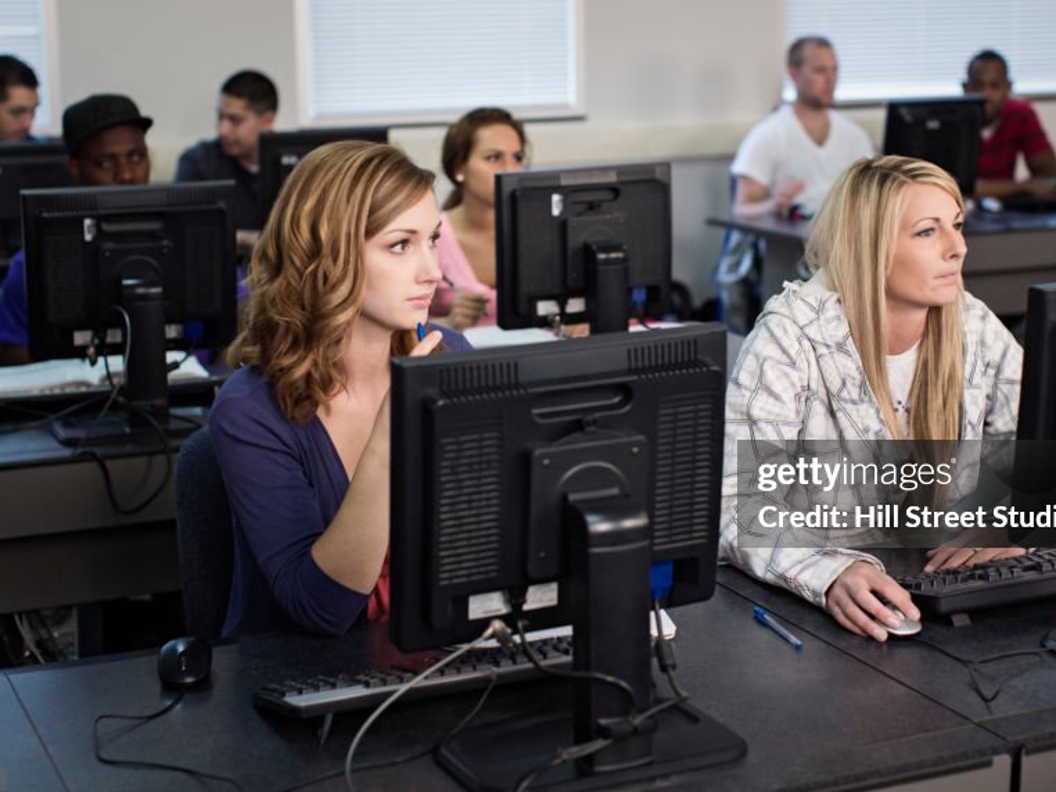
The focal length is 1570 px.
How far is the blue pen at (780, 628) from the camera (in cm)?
194.7
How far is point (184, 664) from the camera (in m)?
1.770
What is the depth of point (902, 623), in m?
1.914
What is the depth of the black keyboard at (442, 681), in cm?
170.6
